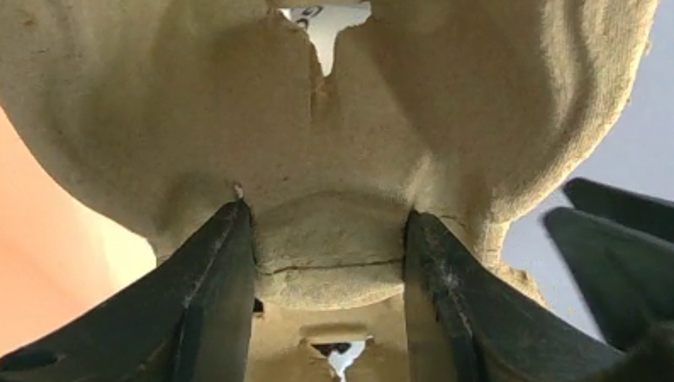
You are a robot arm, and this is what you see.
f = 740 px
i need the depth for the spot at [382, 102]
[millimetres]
145 millimetres
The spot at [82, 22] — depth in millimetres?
117 millimetres
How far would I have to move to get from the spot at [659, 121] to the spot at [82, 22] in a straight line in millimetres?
760 millimetres
